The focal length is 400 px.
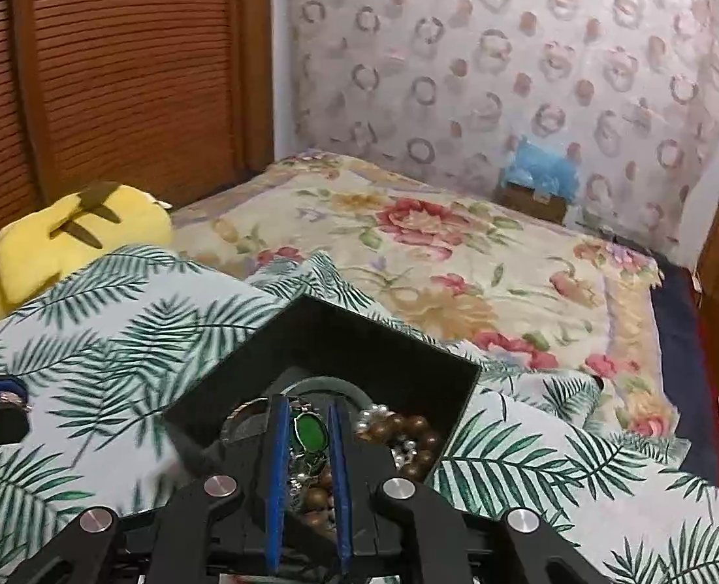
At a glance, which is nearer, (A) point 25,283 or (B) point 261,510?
(B) point 261,510

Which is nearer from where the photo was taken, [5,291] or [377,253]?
[5,291]

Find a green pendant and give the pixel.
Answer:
(309, 432)

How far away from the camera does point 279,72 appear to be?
6.605 ft

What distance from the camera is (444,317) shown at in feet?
2.58

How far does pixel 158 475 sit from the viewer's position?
0.668 feet

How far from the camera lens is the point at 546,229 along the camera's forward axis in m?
1.18

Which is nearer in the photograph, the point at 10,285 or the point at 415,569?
the point at 415,569

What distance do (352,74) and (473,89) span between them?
0.64 m

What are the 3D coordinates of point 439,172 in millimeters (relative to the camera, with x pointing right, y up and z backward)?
(425, 620, -2017)

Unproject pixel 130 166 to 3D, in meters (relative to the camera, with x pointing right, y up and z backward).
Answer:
(-0.592, 0.343, -0.903)

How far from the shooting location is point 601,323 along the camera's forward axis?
82.5cm

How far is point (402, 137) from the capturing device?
2005 mm

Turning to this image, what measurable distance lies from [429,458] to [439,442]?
14 millimetres

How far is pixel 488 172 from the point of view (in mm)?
1914

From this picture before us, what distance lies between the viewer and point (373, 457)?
3.60 inches

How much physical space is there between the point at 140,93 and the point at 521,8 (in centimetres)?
164.9

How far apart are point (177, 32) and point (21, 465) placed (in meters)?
1.12
